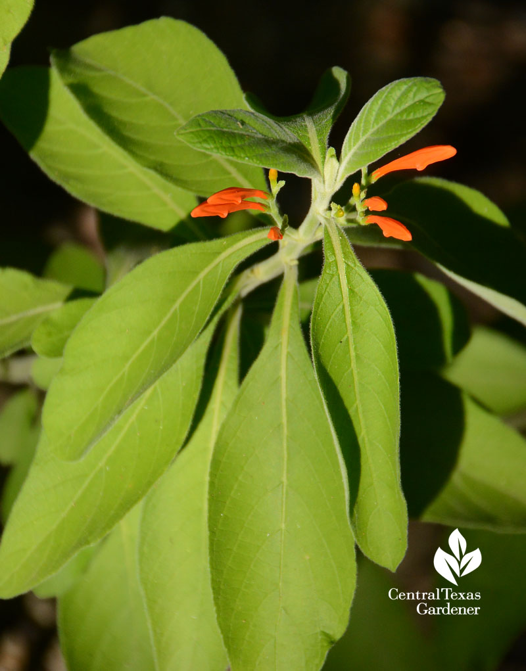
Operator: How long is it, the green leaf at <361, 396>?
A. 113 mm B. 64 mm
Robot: A.
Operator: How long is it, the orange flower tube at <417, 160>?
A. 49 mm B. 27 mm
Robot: B.
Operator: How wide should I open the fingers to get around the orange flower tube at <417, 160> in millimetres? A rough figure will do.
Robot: 6 mm
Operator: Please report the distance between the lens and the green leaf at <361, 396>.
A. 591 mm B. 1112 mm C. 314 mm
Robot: C.
